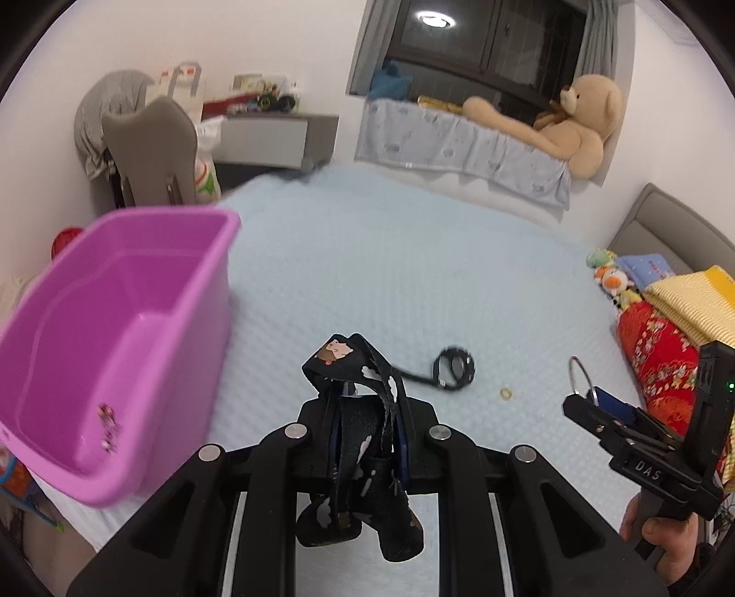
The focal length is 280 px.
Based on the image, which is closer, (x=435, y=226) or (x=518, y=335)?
(x=518, y=335)

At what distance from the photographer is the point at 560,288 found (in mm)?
782

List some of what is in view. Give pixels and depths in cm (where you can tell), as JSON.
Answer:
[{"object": "small gold ring", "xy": [506, 393]}, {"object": "black watch", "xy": [453, 374], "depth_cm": 42.9}, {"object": "purple bin", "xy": [138, 340], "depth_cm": 33.5}, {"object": "black patterned strap", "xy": [359, 368], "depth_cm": 9.8}, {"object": "pale blue bedspread", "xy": [391, 276], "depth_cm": 60.1}]

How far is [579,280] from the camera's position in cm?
89.2

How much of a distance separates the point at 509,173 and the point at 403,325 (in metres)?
1.158

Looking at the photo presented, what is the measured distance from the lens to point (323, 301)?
497 millimetres

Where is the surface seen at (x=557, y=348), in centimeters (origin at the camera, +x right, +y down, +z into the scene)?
(43.6, 9.3, 53.7)

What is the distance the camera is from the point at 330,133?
107.3 centimetres

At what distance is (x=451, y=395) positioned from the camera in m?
0.397

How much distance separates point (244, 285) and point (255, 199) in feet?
1.432

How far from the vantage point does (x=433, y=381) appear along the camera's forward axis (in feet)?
1.302

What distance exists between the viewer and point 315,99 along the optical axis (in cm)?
105.2

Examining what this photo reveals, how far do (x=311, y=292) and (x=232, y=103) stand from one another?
93.2 centimetres

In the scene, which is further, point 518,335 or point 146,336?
point 518,335

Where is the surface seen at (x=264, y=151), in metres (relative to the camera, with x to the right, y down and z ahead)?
(-0.375, -0.568, 0.860)

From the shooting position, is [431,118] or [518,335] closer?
[518,335]

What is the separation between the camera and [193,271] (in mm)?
352

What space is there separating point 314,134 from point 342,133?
357 millimetres
